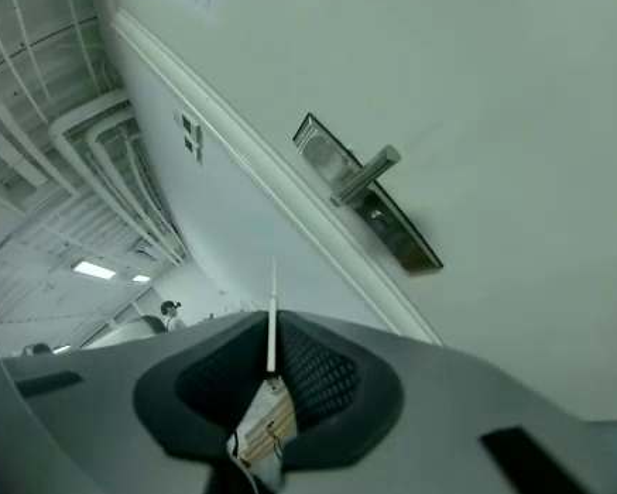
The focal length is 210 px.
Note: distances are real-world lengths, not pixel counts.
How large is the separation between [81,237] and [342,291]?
246.9 centimetres

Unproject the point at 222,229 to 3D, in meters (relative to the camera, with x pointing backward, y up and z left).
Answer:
(-0.974, 0.078, 0.414)

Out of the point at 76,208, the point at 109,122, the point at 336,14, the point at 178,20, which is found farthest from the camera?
the point at 76,208

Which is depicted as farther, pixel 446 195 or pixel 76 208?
pixel 76 208

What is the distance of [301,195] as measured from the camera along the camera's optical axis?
0.40 meters

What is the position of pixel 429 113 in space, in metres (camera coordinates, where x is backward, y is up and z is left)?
(-0.178, 0.127, -0.127)

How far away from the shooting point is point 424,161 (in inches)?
8.67

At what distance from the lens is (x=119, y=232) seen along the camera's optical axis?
191.6 cm

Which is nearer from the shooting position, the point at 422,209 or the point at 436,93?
the point at 436,93

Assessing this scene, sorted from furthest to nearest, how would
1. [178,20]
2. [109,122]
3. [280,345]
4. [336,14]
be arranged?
[109,122] > [178,20] > [336,14] > [280,345]

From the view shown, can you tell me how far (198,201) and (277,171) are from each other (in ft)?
2.42

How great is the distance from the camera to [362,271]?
1.456 feet

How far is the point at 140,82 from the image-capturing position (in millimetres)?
497

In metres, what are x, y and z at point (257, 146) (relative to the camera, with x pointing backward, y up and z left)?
(-0.372, 0.194, 0.096)

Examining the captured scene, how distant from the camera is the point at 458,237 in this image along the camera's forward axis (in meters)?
0.26

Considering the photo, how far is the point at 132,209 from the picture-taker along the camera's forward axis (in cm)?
157.6

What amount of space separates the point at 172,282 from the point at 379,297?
4.20 meters

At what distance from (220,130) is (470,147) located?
44.6 cm

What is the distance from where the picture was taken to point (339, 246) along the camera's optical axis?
0.43m

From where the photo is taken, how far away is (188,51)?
0.28 meters

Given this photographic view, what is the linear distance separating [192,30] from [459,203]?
526 mm

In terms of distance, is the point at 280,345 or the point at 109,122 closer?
the point at 280,345

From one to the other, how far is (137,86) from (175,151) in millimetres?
336
